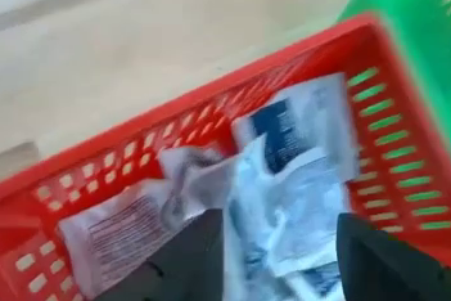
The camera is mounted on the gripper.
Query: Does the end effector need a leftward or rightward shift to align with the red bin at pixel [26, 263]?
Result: left
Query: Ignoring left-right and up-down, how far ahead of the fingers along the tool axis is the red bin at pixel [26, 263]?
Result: 0.5 centimeters
